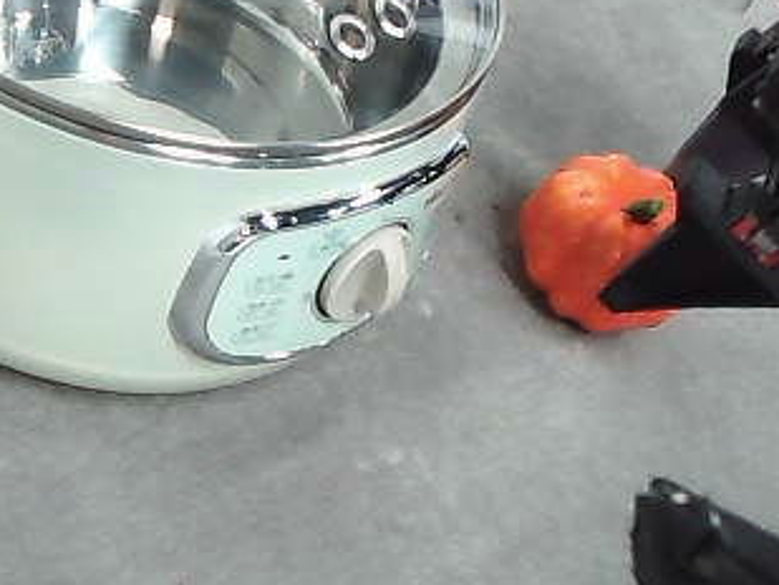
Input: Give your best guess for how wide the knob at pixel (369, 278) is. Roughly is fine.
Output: Around 4 centimeters.
